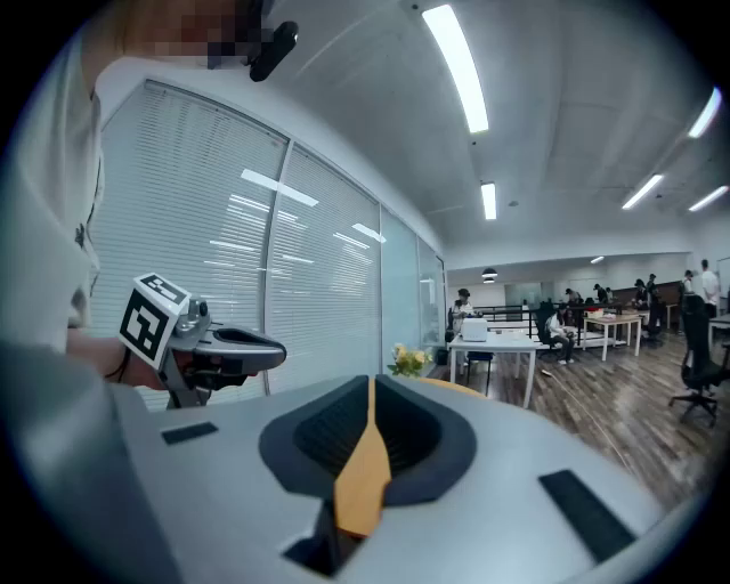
1. Along the camera's viewing axis, how much farther is the spot at (350, 144) than the spot at (317, 294)? (in m)
0.38 metres
2. Compared with the spot at (284, 210), is the spot at (405, 335) farther from the camera?
Yep
3. How far back from the lens is the spot at (403, 146)? (in m)
2.15 metres
4. Depth ordering question: the spot at (337, 313) in front of the spot at (507, 236) relative to the camera?
Yep
5. Estimate how far the spot at (507, 236) lies from the spot at (405, 335) in the physical scene. (in m)
3.84 metres
6. how far is it the spot at (403, 146) to the spot at (284, 210)
(in m)
2.34 metres
7. how far is it the spot at (350, 144) to the spot at (317, 294)
(in m)
1.61 metres
